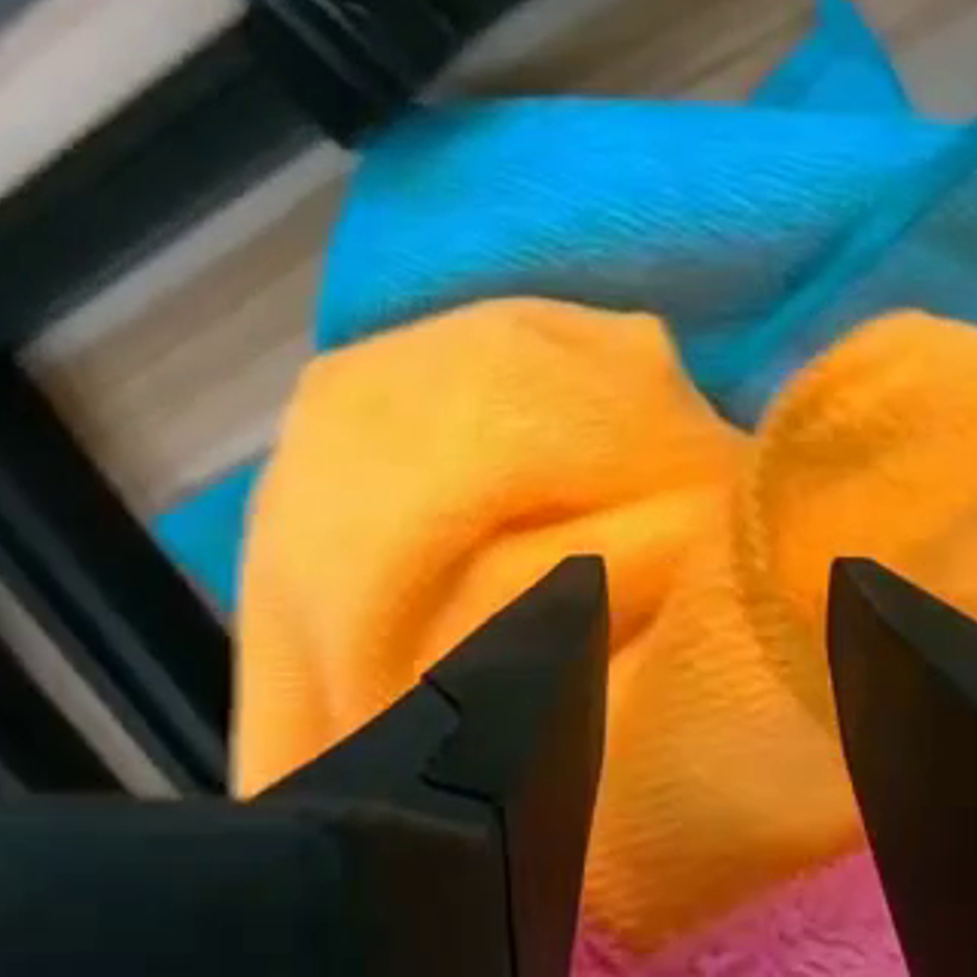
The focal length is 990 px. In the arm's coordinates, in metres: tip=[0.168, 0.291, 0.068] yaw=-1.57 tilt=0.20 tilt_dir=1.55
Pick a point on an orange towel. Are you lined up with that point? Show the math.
Orange towel: at (506, 439)
Where the gripper would land: (747, 539)
Offset right in the picture ≈ -0.034 m
Offset up in the picture ≈ 0.009 m
Picture right, in the arm's axes = (cos(yaw), sin(yaw)) = (cos(-1.57), sin(-1.57)) = (0.001, -1.000)
Picture up, in the arm's axes = (-sin(yaw), cos(yaw)) = (1.000, 0.001)
Move = offset right × picture right + offset up × picture up = -0.034 × (0.001, -1.000) + 0.009 × (1.000, 0.001) = (0.009, 0.034) m
Target = tip + move = (0.168, 0.291) + (0.009, 0.034) = (0.177, 0.325) m
Distance to move = √(0.009² + 0.034²) = 0.035 m
Lined up (within 0.02 m)? 0.035 ≥ 0.02, so no
